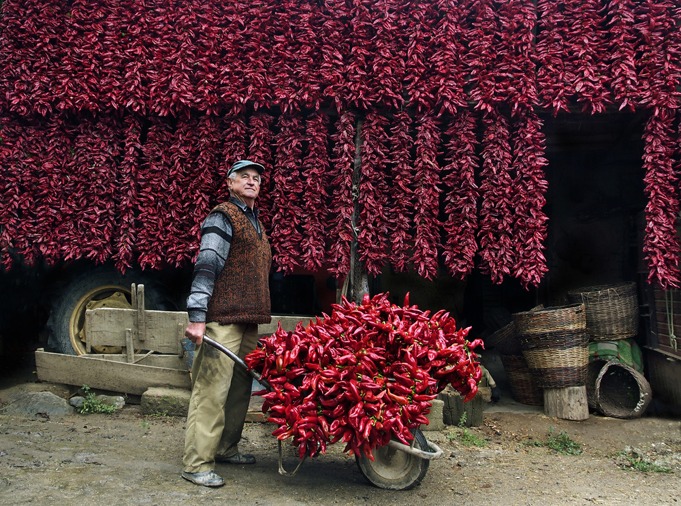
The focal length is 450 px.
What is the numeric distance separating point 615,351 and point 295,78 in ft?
13.5

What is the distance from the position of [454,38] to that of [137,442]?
444 cm

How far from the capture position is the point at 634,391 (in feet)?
14.8

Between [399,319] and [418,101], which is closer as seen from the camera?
[399,319]

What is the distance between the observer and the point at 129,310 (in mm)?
4531

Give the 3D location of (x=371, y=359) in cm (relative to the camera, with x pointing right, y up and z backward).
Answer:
(17, -58, -247)

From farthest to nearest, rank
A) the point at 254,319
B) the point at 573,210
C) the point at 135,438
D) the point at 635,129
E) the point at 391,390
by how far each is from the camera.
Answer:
1. the point at 573,210
2. the point at 635,129
3. the point at 135,438
4. the point at 254,319
5. the point at 391,390

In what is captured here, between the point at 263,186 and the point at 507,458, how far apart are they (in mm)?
3102

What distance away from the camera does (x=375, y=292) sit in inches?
250

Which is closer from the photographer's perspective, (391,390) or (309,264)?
(391,390)

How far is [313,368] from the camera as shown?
250 cm

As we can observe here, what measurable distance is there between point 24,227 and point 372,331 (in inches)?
145

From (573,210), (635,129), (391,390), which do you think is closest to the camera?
(391,390)

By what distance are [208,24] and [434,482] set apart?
4.31 meters

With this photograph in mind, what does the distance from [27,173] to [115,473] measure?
299cm

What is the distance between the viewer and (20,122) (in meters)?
4.45

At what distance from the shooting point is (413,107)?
4449 millimetres

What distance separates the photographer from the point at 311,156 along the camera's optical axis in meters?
4.26

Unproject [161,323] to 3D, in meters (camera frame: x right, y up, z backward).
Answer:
(-1.78, -0.70, -4.52)

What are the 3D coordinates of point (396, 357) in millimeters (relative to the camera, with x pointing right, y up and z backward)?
(315, -595, -2580)

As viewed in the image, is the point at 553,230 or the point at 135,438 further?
the point at 553,230

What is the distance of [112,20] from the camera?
4355mm

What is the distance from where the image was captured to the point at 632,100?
160 inches
